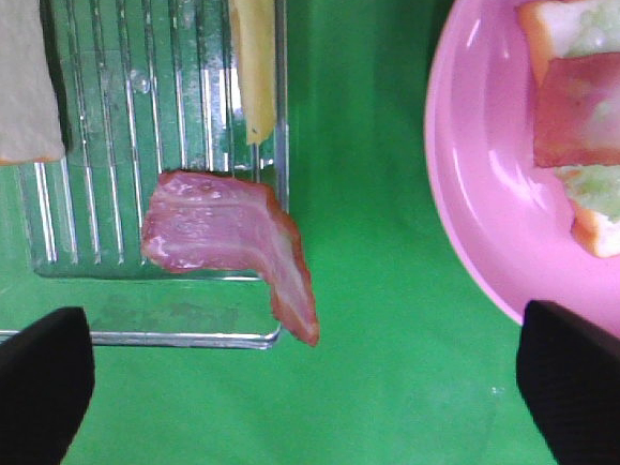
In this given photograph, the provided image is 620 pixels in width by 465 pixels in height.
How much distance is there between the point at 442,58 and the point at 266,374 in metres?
0.173

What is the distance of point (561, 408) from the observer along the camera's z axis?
0.108 meters

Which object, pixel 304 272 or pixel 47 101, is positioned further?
pixel 47 101

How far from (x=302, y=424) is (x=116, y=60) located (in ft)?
0.654

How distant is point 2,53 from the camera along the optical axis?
193 mm

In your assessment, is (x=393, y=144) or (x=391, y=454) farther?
(x=391, y=454)

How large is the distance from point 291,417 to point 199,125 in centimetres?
15.6

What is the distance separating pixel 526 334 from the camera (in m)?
0.120

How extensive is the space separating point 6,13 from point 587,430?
0.223m

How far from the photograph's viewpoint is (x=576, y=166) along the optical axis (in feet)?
0.684

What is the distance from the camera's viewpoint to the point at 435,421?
27.9 centimetres

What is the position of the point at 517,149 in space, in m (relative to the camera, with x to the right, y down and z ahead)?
(0.090, -0.036, 0.229)

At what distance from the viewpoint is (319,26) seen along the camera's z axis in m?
0.219

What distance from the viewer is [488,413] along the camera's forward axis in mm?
277

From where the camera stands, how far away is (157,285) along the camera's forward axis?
0.847 feet

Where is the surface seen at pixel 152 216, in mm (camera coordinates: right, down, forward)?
(-72, -7, 241)

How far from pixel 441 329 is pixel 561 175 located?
0.094m

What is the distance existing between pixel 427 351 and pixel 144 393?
5.74 inches

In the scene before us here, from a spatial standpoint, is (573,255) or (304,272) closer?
(304,272)

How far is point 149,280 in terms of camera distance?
0.844 ft

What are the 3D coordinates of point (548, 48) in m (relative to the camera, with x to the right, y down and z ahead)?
(0.090, -0.070, 0.199)

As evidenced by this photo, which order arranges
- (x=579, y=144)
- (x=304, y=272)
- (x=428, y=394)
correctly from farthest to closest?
(x=428, y=394) → (x=579, y=144) → (x=304, y=272)

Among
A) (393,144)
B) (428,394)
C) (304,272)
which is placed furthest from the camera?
(428,394)
